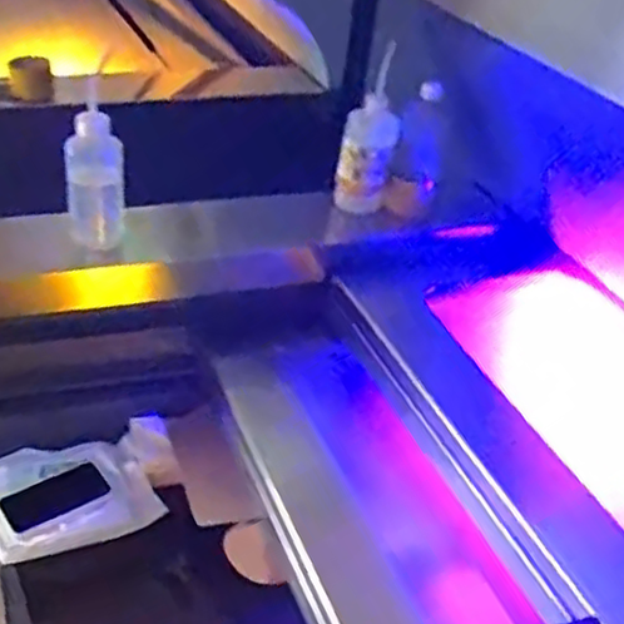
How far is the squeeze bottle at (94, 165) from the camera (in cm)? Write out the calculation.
Opposite edges: (92, 77), (99, 252)
Actual size ≈ 22.6 cm
Apparent size = √((99 - 92)² + (252 - 77)²) = 175 px
Focal length ≈ 820 px
Distance = focal length · actual size / apparent size = 820 · 22.6 / 175 = 105.9 cm
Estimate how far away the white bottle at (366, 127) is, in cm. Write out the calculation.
Opposite edges: (394, 40), (351, 215)
Actual size ≈ 26.4 cm
Apparent size = √((394 - 351)² + (215 - 40)²) = 180 px
Distance = focal length · actual size / apparent size = 820 · 26.4 / 180 = 120.3 cm
